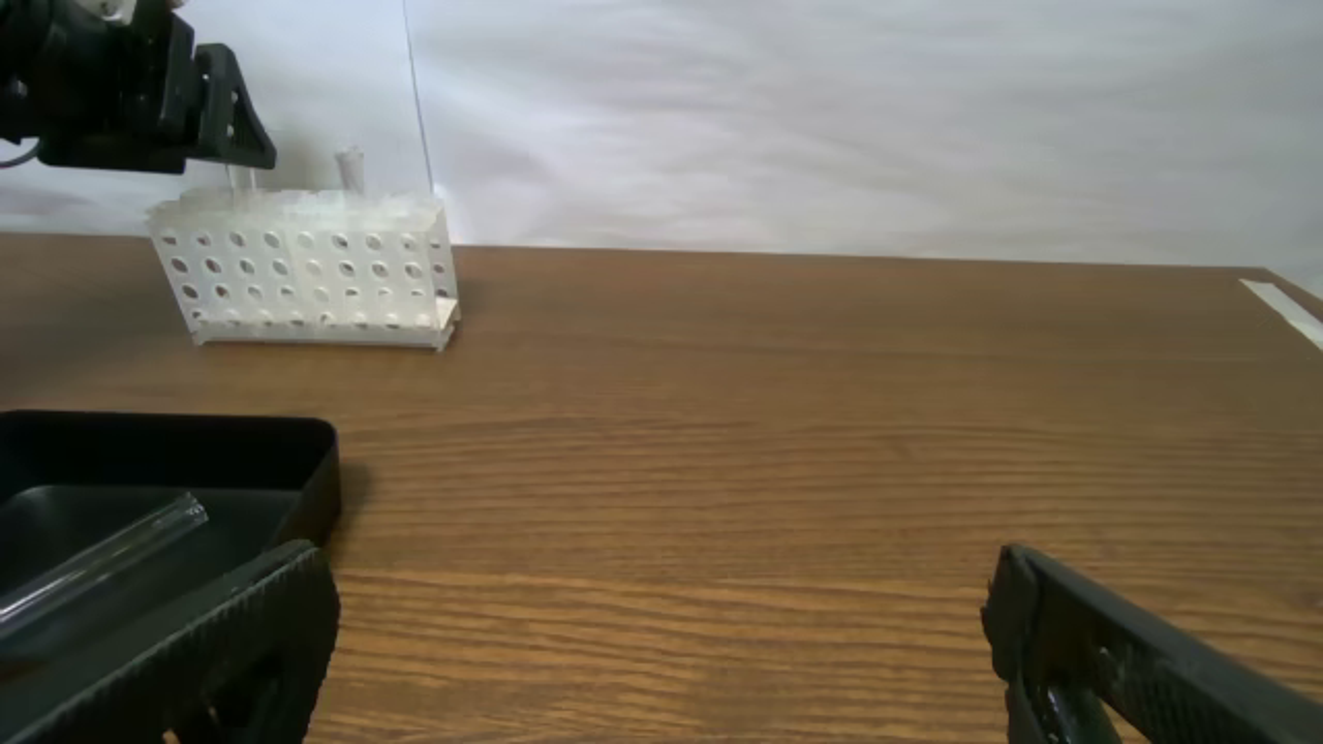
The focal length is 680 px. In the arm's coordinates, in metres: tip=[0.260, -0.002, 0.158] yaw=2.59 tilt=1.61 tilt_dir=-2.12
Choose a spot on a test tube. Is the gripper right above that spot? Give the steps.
Test tube: pixel (116, 554)
Going straight down, the gripper lands: below the image
Gap right in the image ≈ -0.250 m
Gap up in the image ≈ 0.127 m
Image right, in the arm's axes = (cos(yaw), sin(yaw)) = (cos(2.59), sin(2.59)) = (-0.852, 0.524)
Image up, in the arm's axes = (-sin(yaw), cos(yaw)) = (-0.524, -0.852)
Move = gap right × image right + gap up × image up = -0.250 × (-0.852, 0.524) + 0.127 × (-0.524, -0.852) = (0.146, -0.239) m
Target = tip + move = (0.260, -0.002) + (0.146, -0.239) = (0.406, -0.241) m
Distance to move = √(0.146² + (-0.239)²) = 0.280 m
Lined up (within 0.02 m)? 0.280 ≥ 0.02, so no
